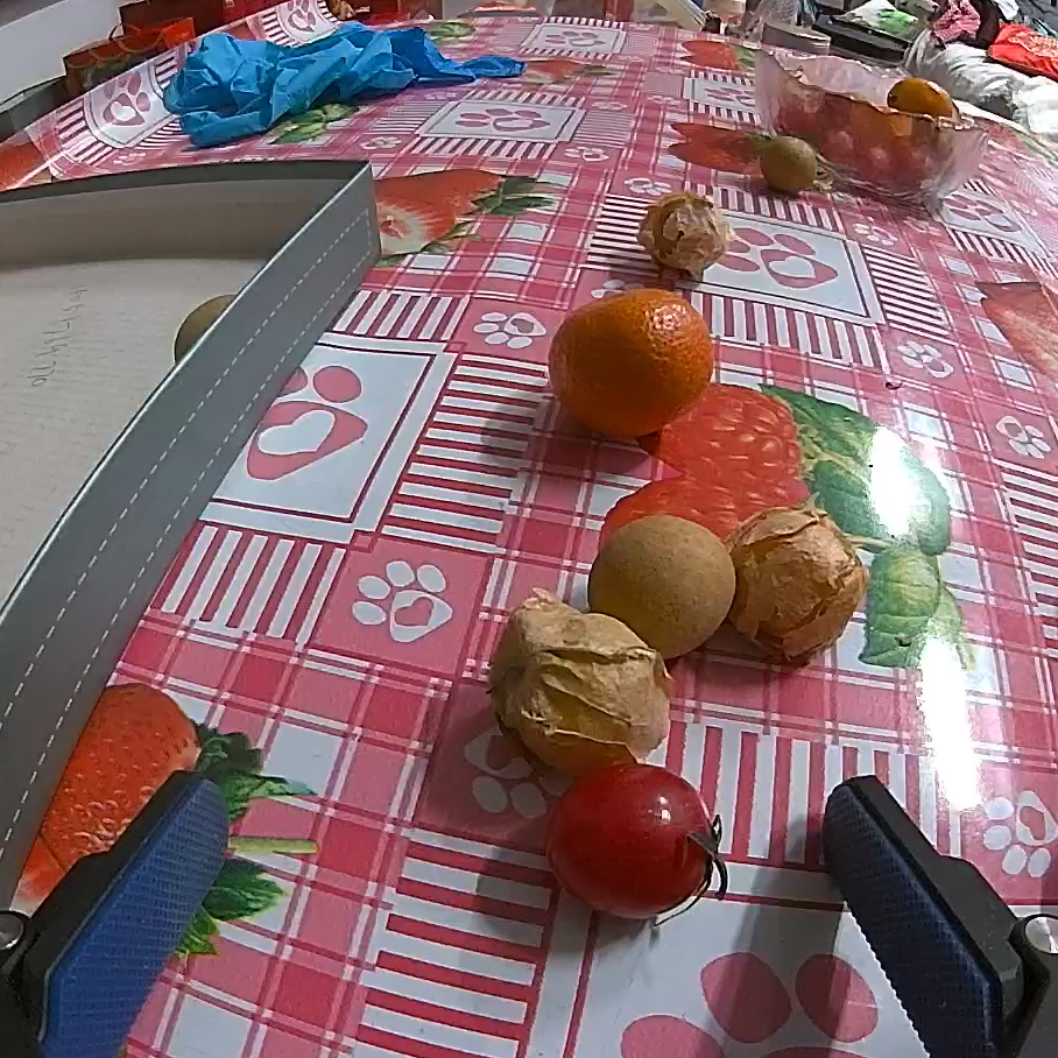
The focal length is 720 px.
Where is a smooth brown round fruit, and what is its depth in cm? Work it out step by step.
Location: (661, 585)
Endpoints: (604, 541), (724, 619)
Size in pixels = √((724 - 604)² + (619 - 541)²) = 143 px
True size ≈ 2.5 cm
Depth = focal length × true size / size in pixels = 720 × 2.5 / 143 = 12.6 cm
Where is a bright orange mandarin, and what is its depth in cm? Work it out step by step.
Location: (629, 364)
Endpoints: (577, 308), (685, 420)
Size in pixels = √((685 - 577)² + (420 - 308)²) = 156 px
True size ≈ 3.4 cm
Depth = focal length × true size / size in pixels = 720 × 3.4 / 156 = 15.7 cm
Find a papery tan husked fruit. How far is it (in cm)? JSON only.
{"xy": [579, 702], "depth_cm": 10.1}
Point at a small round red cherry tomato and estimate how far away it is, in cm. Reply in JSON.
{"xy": [632, 857], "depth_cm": 9.2}
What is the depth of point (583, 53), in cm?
43.1
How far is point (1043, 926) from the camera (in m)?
0.06
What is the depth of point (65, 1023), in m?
0.06
